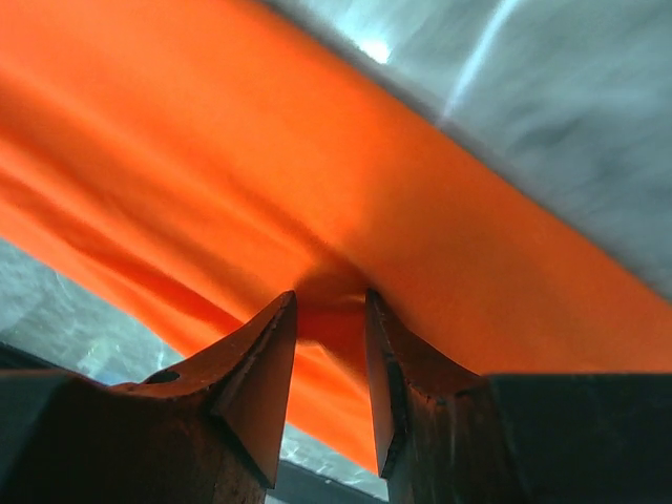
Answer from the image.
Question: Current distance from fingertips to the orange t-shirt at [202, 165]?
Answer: 2.5 inches

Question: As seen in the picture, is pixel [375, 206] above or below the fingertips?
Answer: above

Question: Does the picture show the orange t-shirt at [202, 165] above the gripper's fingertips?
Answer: yes

